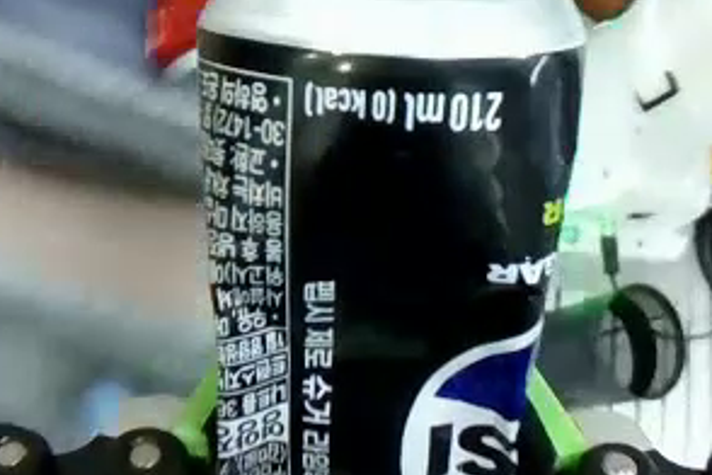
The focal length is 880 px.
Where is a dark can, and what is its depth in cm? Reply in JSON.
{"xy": [391, 107], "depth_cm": 9.5}
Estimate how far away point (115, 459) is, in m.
0.108
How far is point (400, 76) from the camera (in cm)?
9.4
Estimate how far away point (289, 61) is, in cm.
9.7
